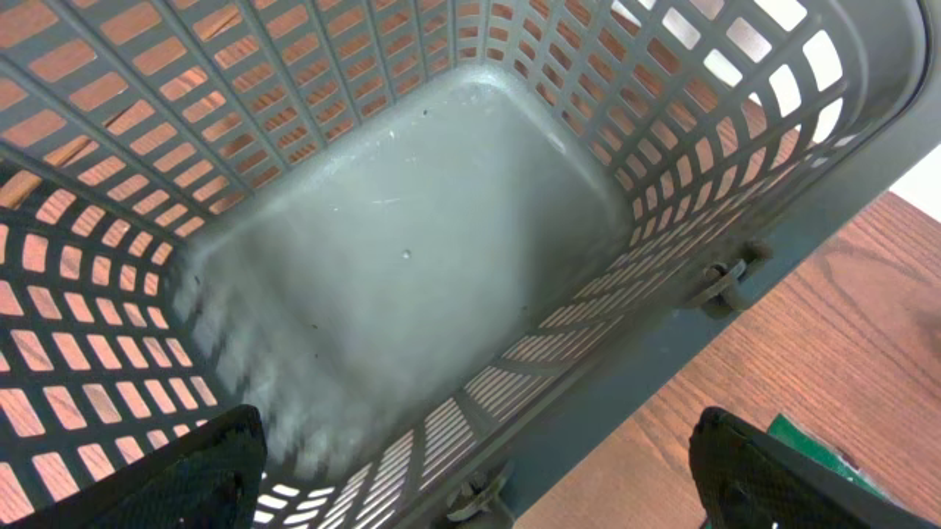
Relative to the hand, does the basket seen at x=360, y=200 fall on the left or right? Reply in plain English. -> Compared with the jaws, the basket is off to the left.
Approach-axis distance from fingertips to the basket, please. Give it in cm. Reply in plain English. -> Looking down the gripper's axis, the fingertips are behind the basket by 31.4 centimeters.
